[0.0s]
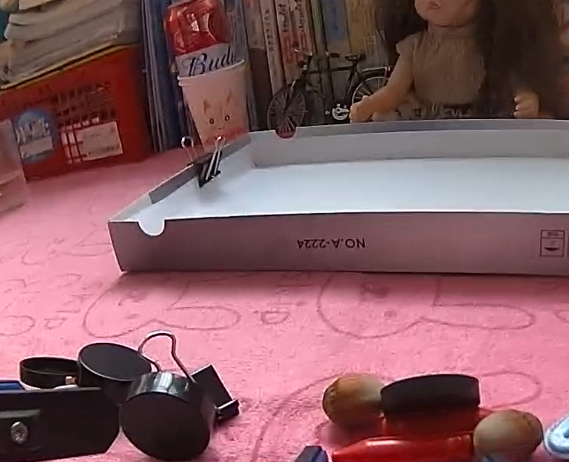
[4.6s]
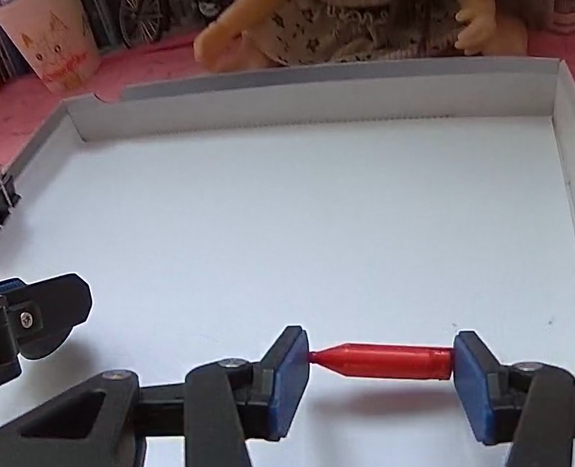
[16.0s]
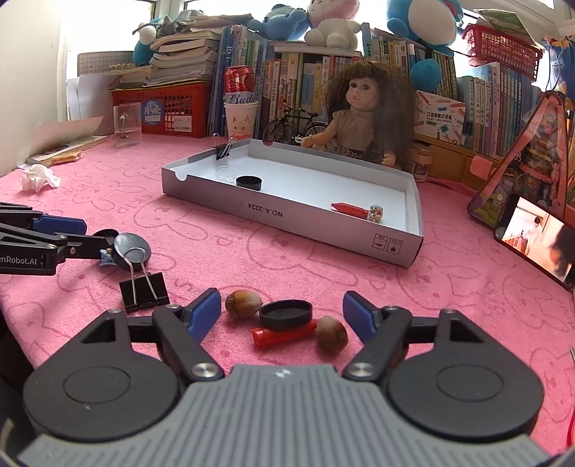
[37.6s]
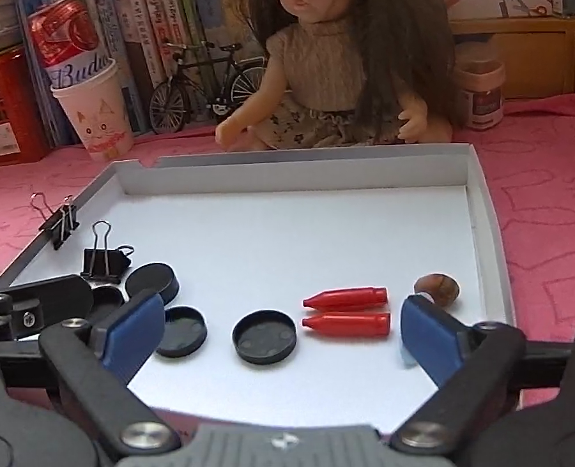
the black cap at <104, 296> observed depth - 11 in
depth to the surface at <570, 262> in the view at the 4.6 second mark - 7 in
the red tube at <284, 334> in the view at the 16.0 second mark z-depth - 6 in
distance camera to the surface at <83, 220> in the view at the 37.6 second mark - 14 in
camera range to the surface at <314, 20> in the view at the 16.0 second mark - 22 in
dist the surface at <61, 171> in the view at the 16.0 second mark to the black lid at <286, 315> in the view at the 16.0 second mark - 21 in
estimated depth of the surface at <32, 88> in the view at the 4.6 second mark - 18 in
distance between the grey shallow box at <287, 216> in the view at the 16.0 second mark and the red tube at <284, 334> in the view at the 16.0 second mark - 5 in
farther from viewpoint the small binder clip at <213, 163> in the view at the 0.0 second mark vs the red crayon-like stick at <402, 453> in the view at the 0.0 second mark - The small binder clip
